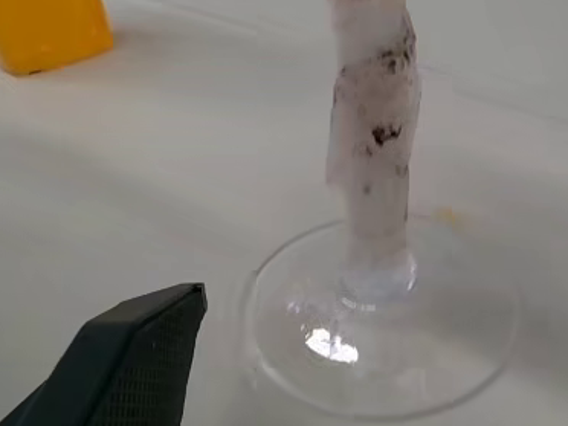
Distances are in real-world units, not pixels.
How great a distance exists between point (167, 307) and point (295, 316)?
2.41 inches

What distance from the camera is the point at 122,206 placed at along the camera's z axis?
0.20 meters

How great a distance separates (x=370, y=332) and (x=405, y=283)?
15mm

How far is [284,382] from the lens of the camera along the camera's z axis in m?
0.13

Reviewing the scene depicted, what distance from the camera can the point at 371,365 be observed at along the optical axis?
130 millimetres

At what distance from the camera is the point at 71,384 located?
0.220 feet

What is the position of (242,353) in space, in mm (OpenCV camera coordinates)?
(-9, 33, 139)

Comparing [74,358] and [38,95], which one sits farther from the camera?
[38,95]

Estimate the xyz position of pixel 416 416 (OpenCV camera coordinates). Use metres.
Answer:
(0.027, 0.042, 0.119)

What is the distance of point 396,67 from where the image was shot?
0.10 metres

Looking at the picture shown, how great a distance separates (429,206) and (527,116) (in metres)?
0.07

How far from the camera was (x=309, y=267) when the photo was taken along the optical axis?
0.519 feet

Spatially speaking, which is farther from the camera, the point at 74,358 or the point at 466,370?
the point at 466,370

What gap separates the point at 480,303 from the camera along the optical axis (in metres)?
0.14

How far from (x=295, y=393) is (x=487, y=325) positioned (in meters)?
0.05

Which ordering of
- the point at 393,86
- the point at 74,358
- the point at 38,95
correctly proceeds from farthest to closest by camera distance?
the point at 38,95, the point at 393,86, the point at 74,358

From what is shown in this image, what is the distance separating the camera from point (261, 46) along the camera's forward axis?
0.988ft

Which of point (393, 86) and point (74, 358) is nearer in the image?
point (74, 358)

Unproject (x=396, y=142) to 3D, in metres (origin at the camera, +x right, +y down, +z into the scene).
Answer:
(0.020, -0.012, 0.107)

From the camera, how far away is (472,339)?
13.1 cm

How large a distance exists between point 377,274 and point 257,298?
0.03 metres

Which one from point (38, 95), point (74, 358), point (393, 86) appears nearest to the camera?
point (74, 358)
